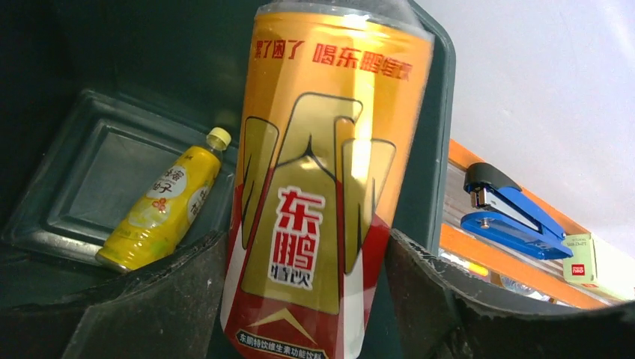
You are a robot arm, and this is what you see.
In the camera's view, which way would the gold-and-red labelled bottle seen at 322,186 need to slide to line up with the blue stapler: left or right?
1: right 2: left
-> 1
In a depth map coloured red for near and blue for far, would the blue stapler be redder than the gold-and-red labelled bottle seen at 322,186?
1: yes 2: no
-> 2
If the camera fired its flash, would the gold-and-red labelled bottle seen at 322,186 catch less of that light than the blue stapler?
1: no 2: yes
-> 1
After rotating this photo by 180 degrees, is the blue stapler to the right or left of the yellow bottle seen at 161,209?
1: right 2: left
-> 2
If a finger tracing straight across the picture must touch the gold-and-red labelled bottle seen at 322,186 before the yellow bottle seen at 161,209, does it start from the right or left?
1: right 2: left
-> 1
